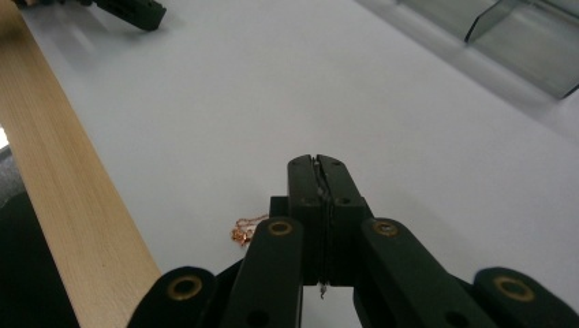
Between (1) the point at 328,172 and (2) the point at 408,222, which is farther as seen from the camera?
(2) the point at 408,222

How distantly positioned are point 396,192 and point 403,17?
13.2cm

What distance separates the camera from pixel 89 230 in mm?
183

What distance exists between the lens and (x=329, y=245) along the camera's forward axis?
3.14 inches

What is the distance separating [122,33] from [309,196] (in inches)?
8.92

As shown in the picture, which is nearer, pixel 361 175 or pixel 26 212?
pixel 361 175

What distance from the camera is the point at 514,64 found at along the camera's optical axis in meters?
0.177

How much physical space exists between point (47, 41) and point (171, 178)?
17.3 centimetres

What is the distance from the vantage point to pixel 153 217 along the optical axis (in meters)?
0.163

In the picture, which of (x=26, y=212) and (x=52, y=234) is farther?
(x=26, y=212)

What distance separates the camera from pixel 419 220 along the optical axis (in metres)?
0.149

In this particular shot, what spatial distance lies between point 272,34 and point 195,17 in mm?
66

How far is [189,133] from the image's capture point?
0.185 meters

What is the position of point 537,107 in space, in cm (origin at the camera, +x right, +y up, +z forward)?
(14.2, 3.2, 16.9)

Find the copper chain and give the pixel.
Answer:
(247, 228)

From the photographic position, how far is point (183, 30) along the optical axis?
0.225 metres

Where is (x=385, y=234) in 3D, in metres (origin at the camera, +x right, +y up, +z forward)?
(0.023, -0.016, 0.069)

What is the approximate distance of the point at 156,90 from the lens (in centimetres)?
20.2
